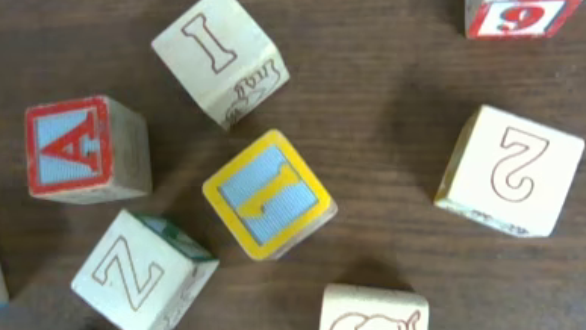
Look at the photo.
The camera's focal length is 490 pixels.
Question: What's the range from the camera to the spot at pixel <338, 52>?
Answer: 18.5 cm.

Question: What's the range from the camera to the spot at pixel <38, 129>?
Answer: 16.2 cm.

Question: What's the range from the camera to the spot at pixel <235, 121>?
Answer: 18.0 cm.

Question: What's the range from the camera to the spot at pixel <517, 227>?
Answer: 14.2 cm.

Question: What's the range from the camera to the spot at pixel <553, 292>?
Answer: 16.1 cm.

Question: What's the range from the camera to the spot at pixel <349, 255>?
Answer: 17.2 cm.

